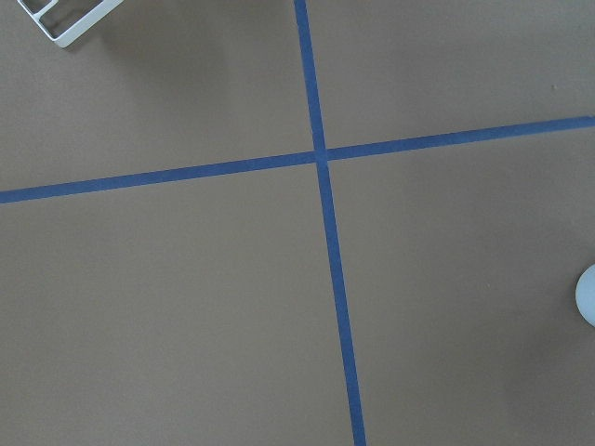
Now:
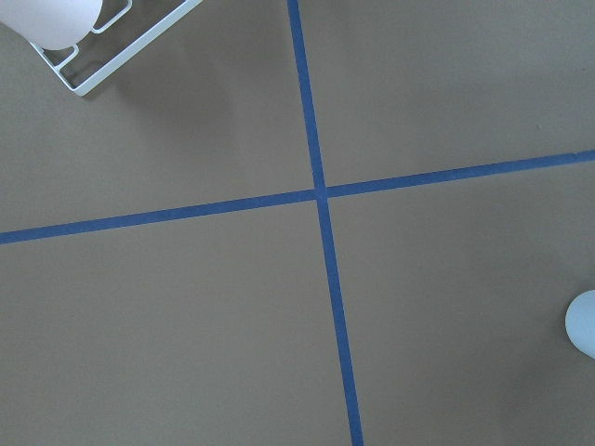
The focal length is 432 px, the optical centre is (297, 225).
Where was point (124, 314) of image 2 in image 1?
[111, 282]
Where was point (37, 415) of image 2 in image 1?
[20, 387]
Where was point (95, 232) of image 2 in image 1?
[79, 195]
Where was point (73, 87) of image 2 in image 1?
[54, 37]
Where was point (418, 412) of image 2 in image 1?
[420, 385]
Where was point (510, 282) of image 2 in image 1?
[519, 251]
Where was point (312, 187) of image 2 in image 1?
[312, 149]
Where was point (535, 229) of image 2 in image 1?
[546, 197]
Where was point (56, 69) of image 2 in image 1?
[35, 17]
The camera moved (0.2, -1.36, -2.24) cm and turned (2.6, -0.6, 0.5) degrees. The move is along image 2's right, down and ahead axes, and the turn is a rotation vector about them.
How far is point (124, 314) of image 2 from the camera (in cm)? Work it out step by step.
Same point in image 1: (111, 282)
Lens distortion: small
Corrected for the turn = (111, 282) rotated by (-2.6, 0.6, -0.5) degrees = (116, 303)
Parallax in y = 303 − 314 = -11 px
Pixels from centre = 303 − 225 = 78 px
Depth = (focal length × move down − pixels from centre × move ahead) ÷ parallax = (432 × (-1.36) − 78 × (-2.24)) ÷ (-11) = (-587.52 − (-174.72)) ÷ (-11) = -412.8 ÷ (-11) = 37.5 cm
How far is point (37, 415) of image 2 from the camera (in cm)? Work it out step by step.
Same point in image 1: (20, 387)
Lens distortion: small
Corrected for the turn = (20, 387) rotated by (-2.6, 0.6, -0.5) degrees = (23, 411)
Parallax in x = 23 − 37 = -14 px
Pixels from centre = 23 − 297 = -274 px
Depth = (focal length × move right − pixels from centre × move ahead) ÷ parallax = (432 × 0.2 − (-274) × (-2.24)) ÷ (-14) = (86.4 − 613.76) ÷ (-14) = -527.36 ÷ (-14) = 37.7 cm
